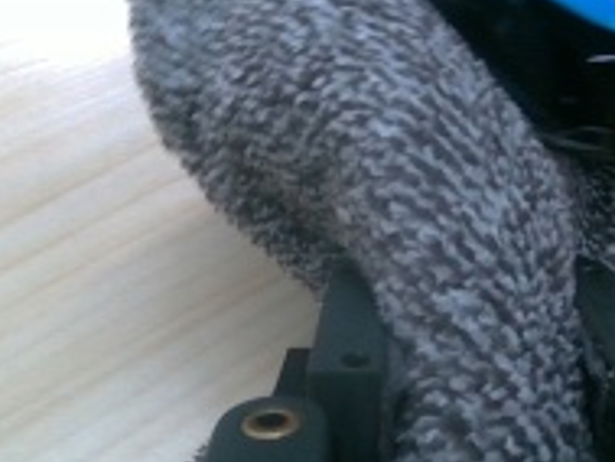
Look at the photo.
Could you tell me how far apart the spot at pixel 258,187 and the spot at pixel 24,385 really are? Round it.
0.09 m
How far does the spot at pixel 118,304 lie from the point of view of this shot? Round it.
0.17 m
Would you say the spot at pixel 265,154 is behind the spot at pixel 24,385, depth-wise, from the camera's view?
No
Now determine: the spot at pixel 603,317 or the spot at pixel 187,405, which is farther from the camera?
The spot at pixel 187,405
